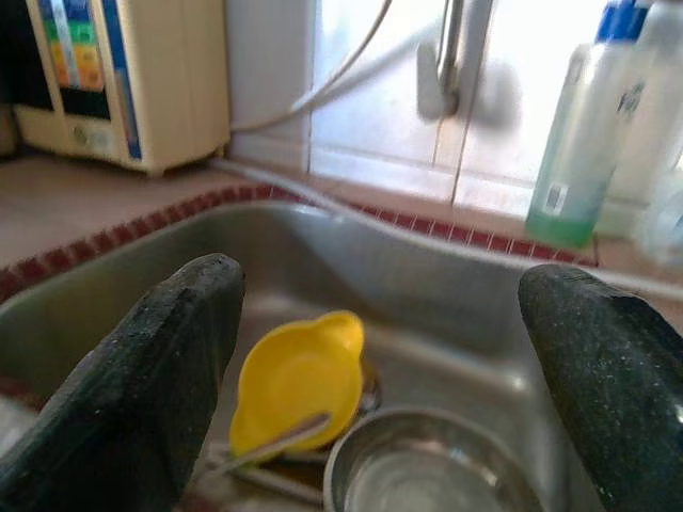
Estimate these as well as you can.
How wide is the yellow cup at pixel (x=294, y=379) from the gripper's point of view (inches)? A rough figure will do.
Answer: about 4in
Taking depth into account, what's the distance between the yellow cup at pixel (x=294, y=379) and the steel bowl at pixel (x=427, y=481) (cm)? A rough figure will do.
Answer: about 14cm
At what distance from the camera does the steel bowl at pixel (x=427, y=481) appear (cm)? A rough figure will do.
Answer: about 34cm
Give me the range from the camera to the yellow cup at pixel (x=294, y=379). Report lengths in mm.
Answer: about 380mm
